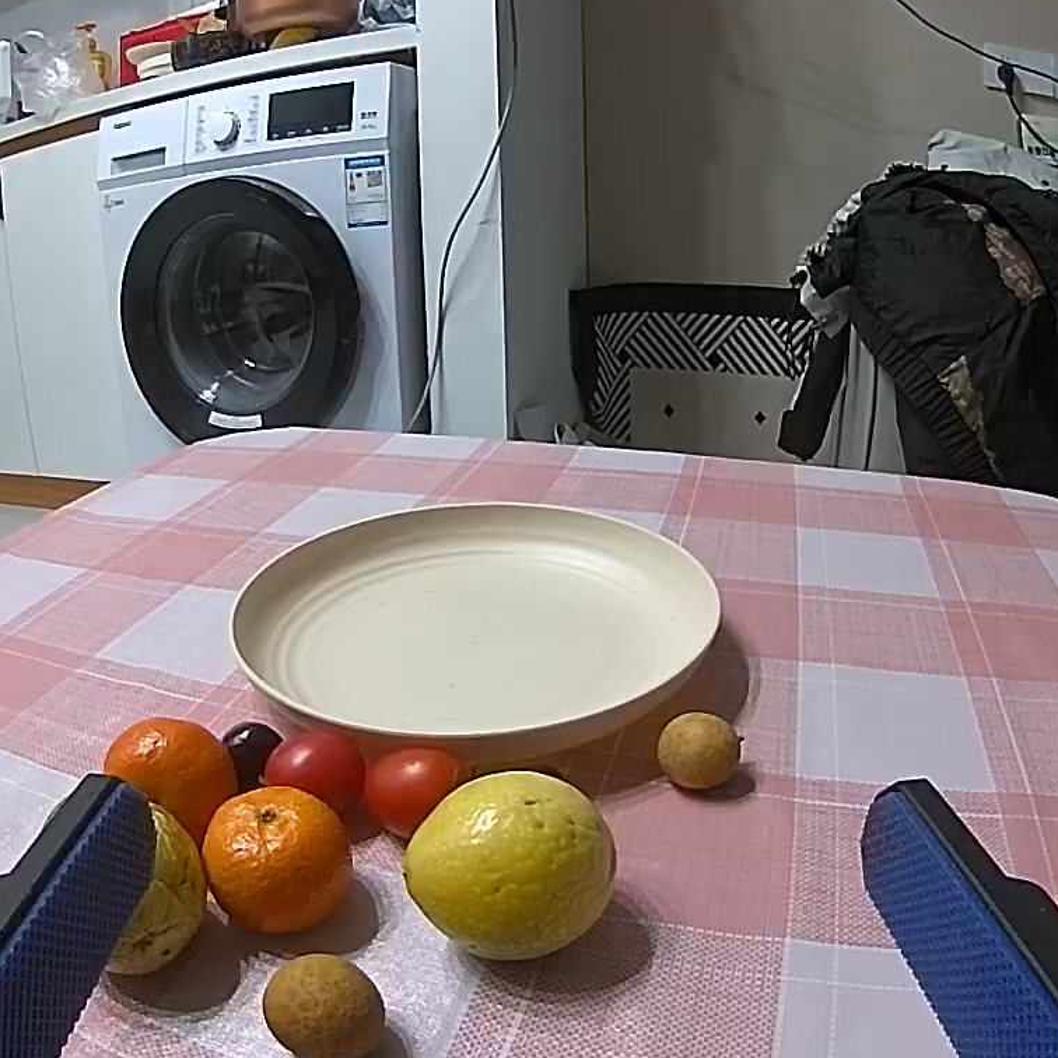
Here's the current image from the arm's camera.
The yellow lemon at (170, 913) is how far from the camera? 188 millimeters
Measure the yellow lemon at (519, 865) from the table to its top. 48 millimeters
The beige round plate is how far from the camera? 360 millimeters
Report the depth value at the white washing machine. 1450 millimeters
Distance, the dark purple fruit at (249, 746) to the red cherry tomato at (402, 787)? 58 millimeters
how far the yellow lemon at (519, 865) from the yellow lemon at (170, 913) 88 millimeters
